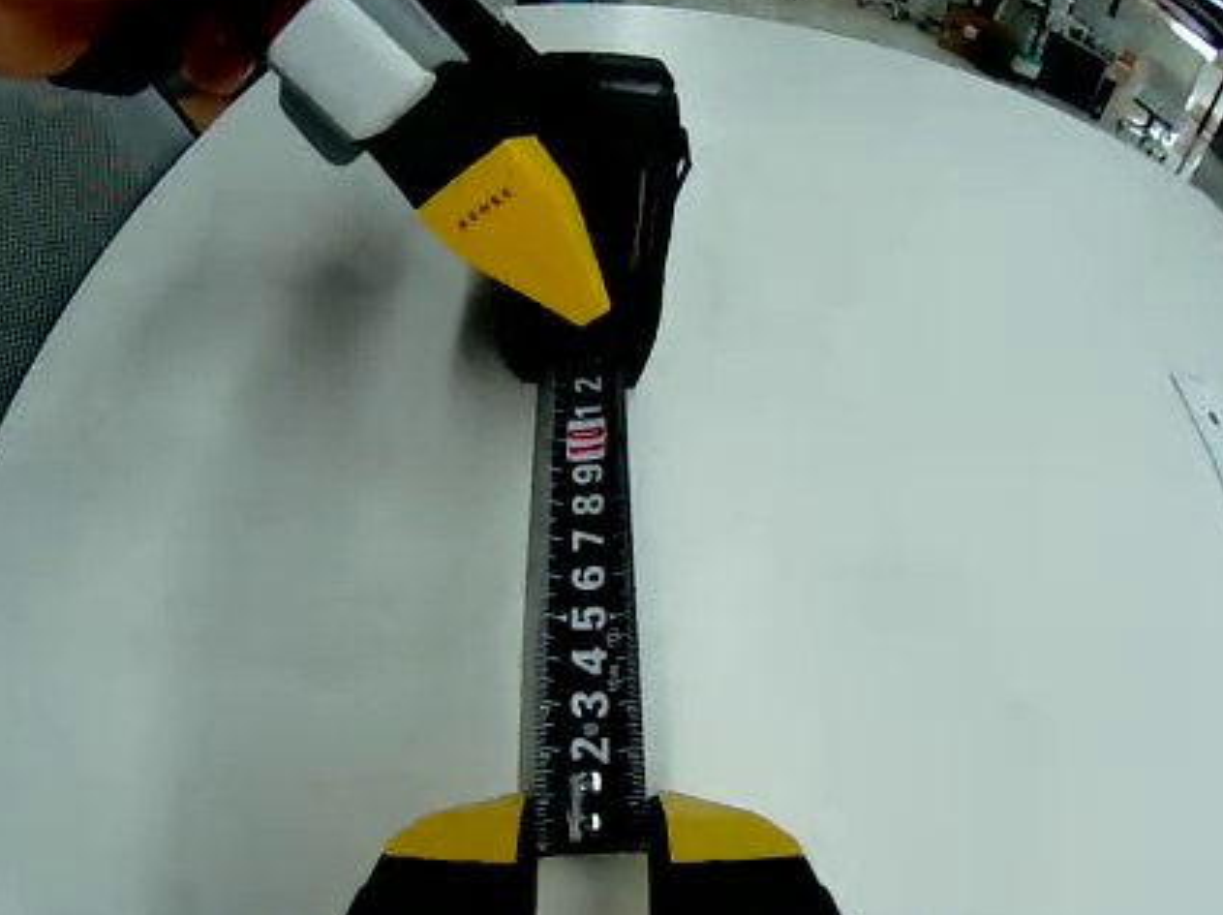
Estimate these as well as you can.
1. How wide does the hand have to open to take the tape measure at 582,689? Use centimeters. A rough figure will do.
2 cm
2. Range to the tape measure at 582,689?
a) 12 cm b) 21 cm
a
